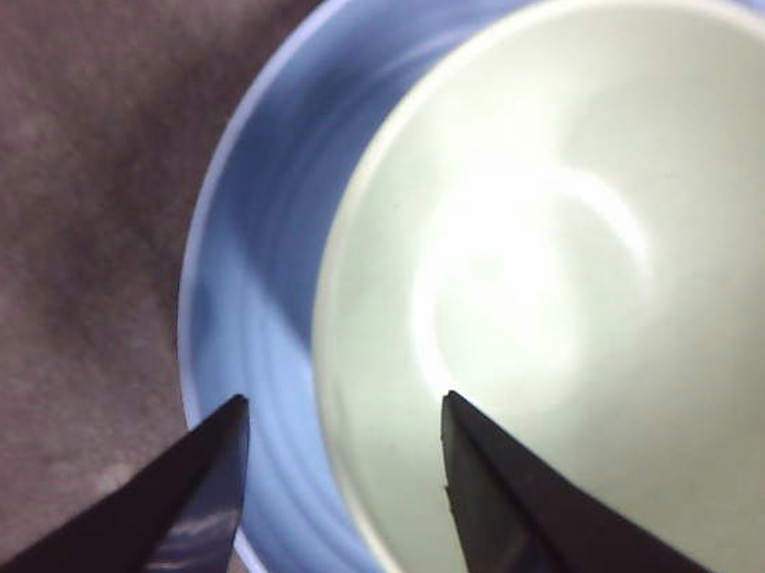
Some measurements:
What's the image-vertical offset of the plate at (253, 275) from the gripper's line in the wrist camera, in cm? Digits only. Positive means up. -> 1.3
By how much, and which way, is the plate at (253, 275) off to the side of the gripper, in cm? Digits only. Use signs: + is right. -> -2.4
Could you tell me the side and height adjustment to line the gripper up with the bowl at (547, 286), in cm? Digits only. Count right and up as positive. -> 5.6, 0.1
